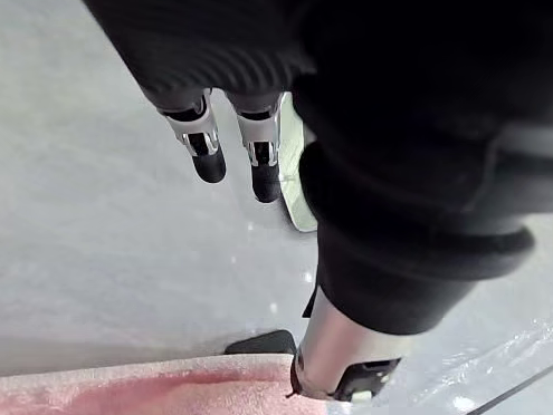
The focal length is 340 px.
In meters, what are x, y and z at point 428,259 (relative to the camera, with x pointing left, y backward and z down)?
(-0.028, -0.060, 0.010)

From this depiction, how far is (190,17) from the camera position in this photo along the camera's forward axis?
0.080 meters

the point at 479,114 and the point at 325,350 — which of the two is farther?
the point at 325,350

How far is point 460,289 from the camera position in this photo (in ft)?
0.218

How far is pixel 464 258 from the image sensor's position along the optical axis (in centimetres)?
6.0

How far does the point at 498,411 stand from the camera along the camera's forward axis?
27.5 centimetres

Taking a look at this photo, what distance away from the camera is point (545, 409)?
0.286 m

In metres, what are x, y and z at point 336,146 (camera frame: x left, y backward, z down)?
(-0.011, -0.064, -0.011)

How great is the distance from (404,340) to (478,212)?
0.042m

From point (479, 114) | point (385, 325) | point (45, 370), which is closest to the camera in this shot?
point (479, 114)

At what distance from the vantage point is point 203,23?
81 mm

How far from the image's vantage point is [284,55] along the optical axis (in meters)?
0.080

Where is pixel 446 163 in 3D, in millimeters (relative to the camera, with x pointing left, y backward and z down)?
(-28, -54, -7)

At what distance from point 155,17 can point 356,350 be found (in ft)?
0.308

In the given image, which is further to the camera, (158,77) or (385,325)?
(158,77)

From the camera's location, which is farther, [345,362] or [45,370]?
[45,370]

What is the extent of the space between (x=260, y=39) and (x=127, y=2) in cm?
2.8

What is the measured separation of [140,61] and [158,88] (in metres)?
0.011

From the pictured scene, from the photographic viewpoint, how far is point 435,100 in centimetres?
5.3

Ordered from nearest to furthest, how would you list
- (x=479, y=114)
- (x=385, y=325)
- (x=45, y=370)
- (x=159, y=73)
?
(x=479, y=114) → (x=385, y=325) → (x=159, y=73) → (x=45, y=370)

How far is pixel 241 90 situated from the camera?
9.9 cm
